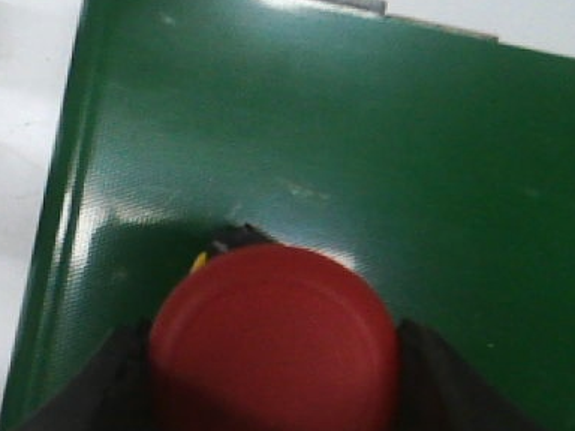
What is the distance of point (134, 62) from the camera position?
186 mm

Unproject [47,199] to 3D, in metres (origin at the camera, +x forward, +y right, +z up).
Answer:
(0.187, -0.061, 0.004)

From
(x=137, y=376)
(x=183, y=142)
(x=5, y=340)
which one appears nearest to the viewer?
(x=137, y=376)

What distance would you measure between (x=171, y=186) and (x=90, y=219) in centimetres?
2.2

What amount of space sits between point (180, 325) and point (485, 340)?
10.8cm

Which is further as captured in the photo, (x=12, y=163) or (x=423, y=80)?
(x=12, y=163)

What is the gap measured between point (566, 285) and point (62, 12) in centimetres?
18.4

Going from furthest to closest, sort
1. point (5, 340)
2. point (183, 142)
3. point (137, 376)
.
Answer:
1. point (5, 340)
2. point (183, 142)
3. point (137, 376)

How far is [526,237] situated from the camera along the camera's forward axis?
0.198 metres

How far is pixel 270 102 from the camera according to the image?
0.190 meters

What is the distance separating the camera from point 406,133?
195 millimetres

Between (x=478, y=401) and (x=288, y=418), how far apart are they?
0.030 m

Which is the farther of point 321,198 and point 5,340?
point 5,340

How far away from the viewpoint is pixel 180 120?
187mm

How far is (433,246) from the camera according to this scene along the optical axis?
0.639ft

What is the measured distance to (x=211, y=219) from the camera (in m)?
0.187

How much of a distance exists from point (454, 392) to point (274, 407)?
1.10 inches

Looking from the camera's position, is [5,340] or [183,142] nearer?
[183,142]

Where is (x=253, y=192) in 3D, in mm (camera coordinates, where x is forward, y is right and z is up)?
(189, -9, 6)

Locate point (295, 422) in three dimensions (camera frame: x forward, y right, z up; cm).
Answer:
(11.2, 0.1, -3.1)

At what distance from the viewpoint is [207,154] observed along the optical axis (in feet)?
0.615

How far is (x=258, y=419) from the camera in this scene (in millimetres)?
111

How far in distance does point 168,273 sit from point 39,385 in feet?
0.134
